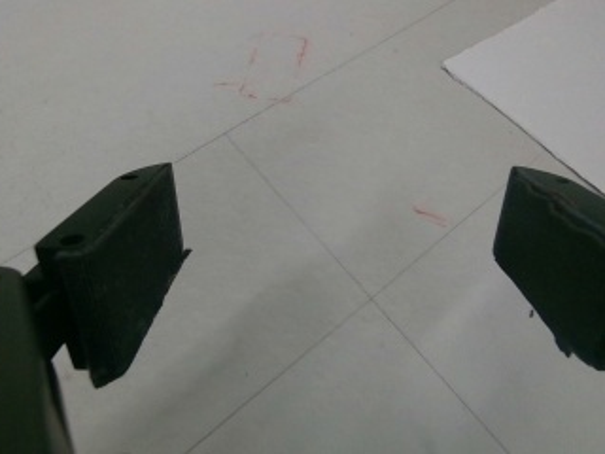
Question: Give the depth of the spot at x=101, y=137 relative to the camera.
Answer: Depth: 17.4cm.

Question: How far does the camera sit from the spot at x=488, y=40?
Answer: The spot at x=488, y=40 sits about 20.2cm away.

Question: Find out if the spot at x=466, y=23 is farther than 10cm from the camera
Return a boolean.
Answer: true

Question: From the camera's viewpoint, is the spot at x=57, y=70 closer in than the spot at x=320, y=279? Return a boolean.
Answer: false

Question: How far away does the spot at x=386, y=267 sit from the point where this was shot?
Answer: The camera is 15.0cm from the spot at x=386, y=267.

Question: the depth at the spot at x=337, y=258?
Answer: It's 15.2cm away.

